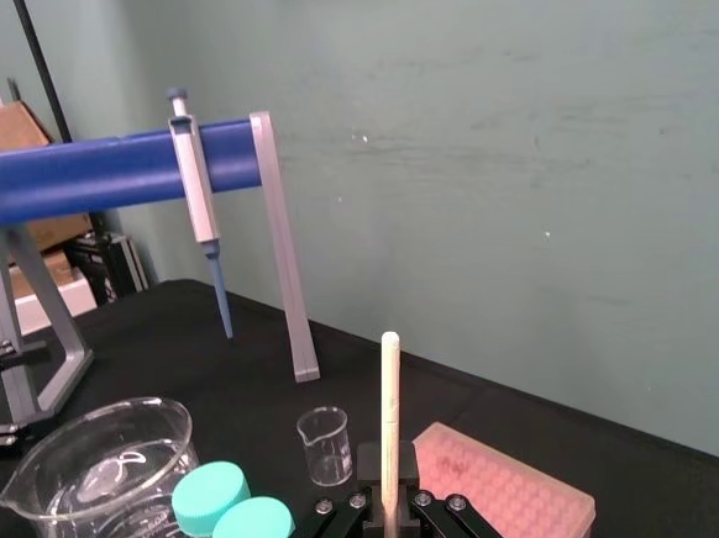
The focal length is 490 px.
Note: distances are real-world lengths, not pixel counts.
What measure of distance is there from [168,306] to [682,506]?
688mm

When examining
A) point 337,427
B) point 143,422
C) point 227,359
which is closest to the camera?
point 143,422

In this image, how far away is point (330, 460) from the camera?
0.369m

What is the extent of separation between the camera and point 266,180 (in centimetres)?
49.1

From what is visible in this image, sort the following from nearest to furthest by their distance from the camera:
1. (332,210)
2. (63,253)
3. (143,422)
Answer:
1. (143,422)
2. (332,210)
3. (63,253)

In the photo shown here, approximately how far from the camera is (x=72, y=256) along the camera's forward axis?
1.671 meters

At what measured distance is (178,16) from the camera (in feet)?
3.502

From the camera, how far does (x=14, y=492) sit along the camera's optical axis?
0.249m

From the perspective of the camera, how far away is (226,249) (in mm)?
1301

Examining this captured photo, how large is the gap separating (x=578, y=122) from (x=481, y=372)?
445 millimetres

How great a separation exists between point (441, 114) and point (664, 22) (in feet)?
0.957

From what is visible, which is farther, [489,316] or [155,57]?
[155,57]

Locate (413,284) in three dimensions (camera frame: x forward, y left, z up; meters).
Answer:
(0.889, -0.098, -0.029)

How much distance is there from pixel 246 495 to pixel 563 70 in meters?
0.591

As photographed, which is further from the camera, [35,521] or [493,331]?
[493,331]

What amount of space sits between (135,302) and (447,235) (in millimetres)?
526

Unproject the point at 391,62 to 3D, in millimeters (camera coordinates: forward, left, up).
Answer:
(753, -48, 318)

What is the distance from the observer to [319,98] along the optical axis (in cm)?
87.7

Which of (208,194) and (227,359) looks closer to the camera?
(208,194)

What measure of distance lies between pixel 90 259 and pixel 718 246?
169.6 cm

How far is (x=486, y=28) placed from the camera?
639mm

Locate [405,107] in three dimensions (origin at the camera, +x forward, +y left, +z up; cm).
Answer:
(76.5, -7.2, 25.1)

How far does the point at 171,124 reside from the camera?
0.455 m
